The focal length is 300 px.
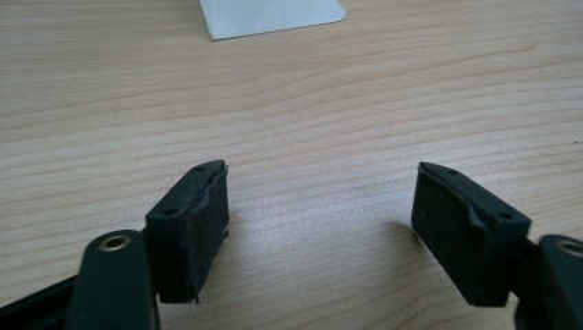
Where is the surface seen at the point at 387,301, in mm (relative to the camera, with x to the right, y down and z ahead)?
(30, 43, 93)

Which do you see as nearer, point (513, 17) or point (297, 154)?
point (297, 154)

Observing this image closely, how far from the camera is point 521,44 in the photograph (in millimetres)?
173

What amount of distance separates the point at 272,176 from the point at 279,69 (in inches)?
2.55

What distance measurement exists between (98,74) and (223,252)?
11.4 centimetres

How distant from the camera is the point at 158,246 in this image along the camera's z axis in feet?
0.216

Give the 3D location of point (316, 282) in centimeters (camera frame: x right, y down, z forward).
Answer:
(0.8, 3.8, 9.6)

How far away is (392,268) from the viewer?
0.324ft

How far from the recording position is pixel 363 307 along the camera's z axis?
9.2 cm

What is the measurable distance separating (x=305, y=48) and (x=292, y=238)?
10.8 cm

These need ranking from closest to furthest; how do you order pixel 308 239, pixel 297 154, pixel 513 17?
pixel 308 239 < pixel 297 154 < pixel 513 17

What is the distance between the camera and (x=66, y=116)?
0.131m

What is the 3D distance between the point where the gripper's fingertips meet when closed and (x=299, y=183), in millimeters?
7

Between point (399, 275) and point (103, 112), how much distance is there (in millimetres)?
139

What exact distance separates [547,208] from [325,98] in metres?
0.100

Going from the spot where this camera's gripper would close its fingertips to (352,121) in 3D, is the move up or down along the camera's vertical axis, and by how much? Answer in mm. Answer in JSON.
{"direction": "up", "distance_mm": 27}

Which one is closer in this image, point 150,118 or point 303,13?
point 150,118

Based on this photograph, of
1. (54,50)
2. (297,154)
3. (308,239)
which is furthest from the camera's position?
(54,50)

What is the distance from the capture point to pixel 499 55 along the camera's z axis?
0.167 metres

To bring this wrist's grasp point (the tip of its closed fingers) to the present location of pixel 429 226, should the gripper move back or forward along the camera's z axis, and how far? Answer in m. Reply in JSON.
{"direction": "back", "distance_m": 0.029}

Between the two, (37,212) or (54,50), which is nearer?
(37,212)

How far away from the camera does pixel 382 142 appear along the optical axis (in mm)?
129

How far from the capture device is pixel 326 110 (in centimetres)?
13.8

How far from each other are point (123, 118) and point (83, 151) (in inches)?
0.83

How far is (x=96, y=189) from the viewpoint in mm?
112

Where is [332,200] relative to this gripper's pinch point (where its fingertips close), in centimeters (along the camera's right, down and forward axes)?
(0.6, 0.6, -0.1)

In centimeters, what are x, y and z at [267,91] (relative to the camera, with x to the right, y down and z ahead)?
(-1.2, -3.6, 14.4)
